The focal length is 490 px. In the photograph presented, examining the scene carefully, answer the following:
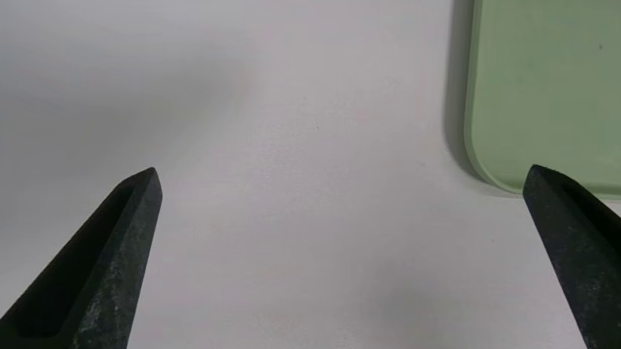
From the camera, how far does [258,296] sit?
0.24 meters

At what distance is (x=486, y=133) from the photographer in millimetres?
265

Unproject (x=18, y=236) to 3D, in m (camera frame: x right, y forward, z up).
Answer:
(-0.129, 0.211, -0.028)

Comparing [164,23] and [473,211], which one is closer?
[164,23]

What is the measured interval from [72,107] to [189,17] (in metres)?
0.07

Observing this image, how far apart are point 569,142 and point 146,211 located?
251 millimetres

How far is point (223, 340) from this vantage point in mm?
235

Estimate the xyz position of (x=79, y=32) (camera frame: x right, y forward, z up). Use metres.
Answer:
(-0.101, 0.214, 0.062)

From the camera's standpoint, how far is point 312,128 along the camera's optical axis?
9.52 inches

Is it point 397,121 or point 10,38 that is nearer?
point 10,38

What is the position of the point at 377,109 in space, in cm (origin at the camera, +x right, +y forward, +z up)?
(3.4, 25.0, 3.3)

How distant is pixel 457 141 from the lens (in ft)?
0.86

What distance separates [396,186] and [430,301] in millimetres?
66

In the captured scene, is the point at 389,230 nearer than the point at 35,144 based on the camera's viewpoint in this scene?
No

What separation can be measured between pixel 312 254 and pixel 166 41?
123 mm

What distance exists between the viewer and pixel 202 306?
23.2 centimetres

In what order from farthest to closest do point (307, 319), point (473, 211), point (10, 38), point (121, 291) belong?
1. point (473, 211)
2. point (307, 319)
3. point (10, 38)
4. point (121, 291)

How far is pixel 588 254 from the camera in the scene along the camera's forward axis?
0.314 feet

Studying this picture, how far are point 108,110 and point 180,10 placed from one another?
0.06 m

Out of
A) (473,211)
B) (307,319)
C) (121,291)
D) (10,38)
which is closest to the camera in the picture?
(121,291)

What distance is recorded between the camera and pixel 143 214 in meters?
0.11

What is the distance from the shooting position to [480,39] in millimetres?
252

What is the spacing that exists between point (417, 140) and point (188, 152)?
117 millimetres
